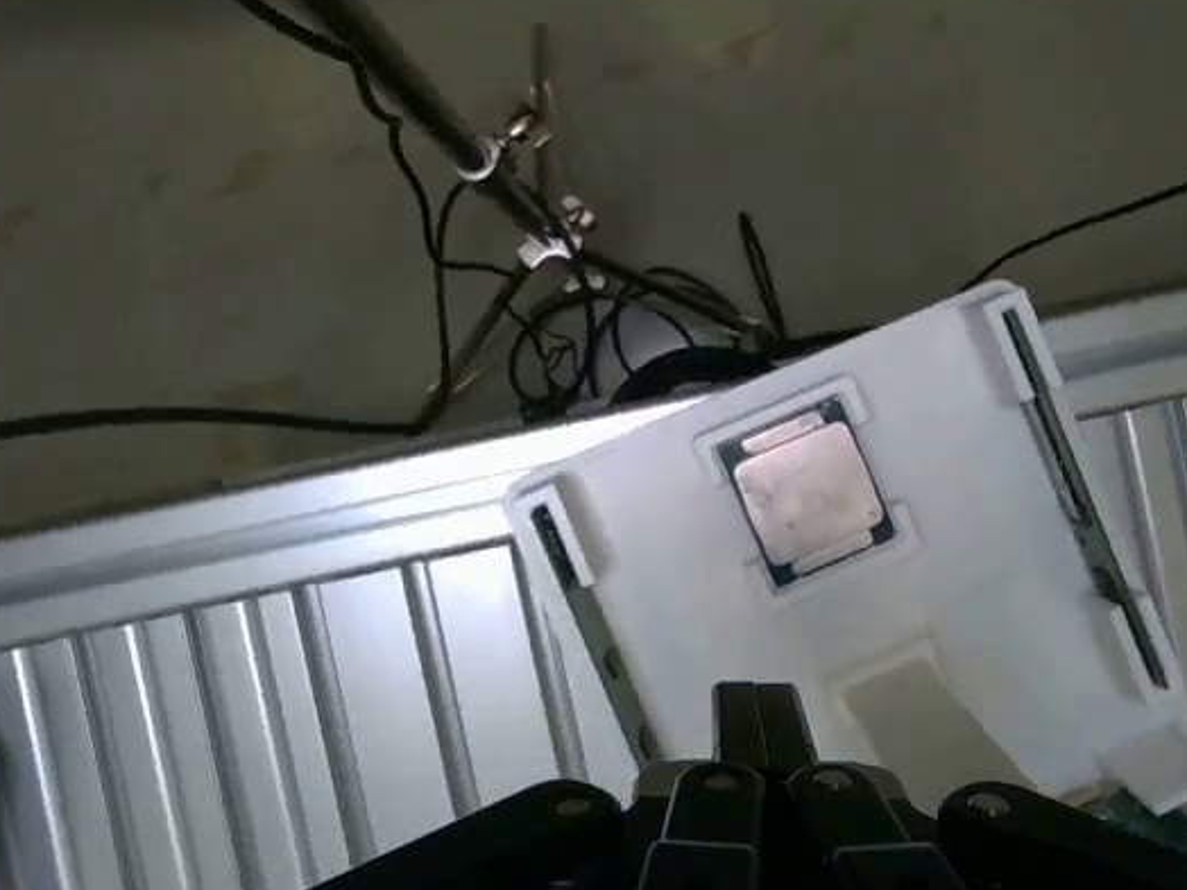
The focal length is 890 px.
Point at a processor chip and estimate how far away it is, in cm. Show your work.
Pixel: (812, 501)
Edges: (777, 422), (836, 560)
Size in the image = sqrt((836 - 777)^2 + (560 - 422)^2) = 150 px
Physical size: about 5.0 cm
Depth = focal length * physical size / size in the image = 890 * 5.0 / 150 = 29.7 cm
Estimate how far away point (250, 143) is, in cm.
118.2
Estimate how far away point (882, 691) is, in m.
0.290
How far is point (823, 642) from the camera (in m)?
0.310
